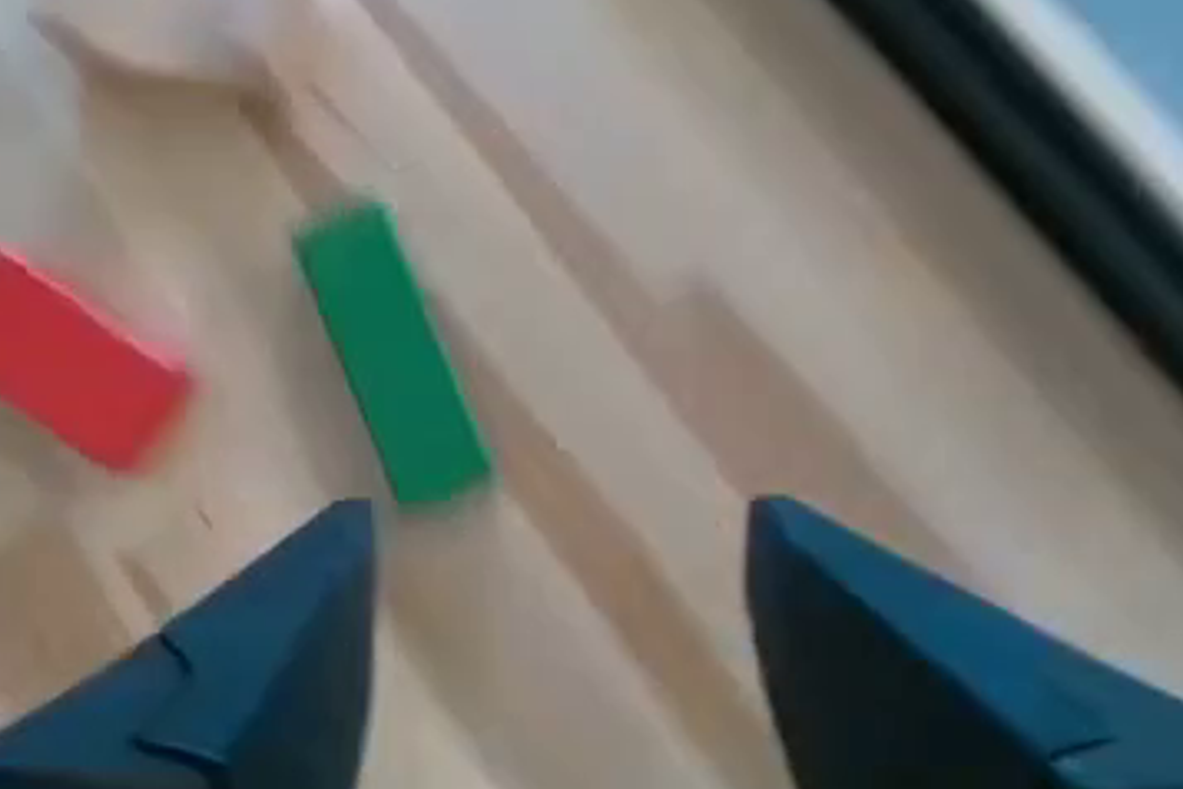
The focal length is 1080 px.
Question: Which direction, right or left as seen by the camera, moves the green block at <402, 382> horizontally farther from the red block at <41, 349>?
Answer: right

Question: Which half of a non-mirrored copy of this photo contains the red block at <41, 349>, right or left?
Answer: left

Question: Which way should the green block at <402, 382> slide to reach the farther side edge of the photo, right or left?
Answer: right

